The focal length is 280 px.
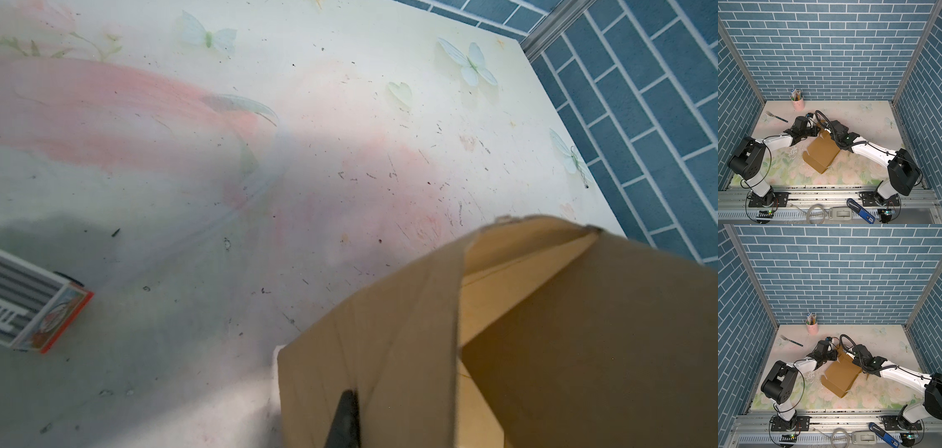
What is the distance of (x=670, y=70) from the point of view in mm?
472

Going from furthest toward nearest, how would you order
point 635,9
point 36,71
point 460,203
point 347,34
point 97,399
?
point 635,9
point 347,34
point 460,203
point 36,71
point 97,399

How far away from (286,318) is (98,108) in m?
0.171

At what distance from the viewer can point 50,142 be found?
0.162 m

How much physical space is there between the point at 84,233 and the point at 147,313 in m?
0.053

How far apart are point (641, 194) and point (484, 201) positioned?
41.4cm

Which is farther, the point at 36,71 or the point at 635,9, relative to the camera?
the point at 635,9

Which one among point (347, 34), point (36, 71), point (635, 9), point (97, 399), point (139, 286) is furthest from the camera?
point (635, 9)

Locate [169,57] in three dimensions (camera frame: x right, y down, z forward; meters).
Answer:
(-0.142, -0.116, 0.217)

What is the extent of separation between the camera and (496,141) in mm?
396

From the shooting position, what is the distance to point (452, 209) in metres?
0.298

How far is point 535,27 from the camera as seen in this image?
594 millimetres

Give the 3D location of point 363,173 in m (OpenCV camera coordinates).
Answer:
(0.004, -0.041, 0.260)

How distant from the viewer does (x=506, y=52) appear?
0.533m

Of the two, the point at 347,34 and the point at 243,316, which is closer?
the point at 243,316

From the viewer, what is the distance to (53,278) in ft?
0.365

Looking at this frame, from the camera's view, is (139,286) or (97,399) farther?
(139,286)

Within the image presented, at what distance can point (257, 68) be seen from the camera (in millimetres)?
251

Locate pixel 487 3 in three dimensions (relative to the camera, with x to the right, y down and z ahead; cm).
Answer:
(21.6, -34.5, 49.1)

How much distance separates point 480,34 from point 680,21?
293mm

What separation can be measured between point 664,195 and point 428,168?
1.619 feet

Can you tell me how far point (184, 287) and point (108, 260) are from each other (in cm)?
4.0

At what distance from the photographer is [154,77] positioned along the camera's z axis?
0.672 ft
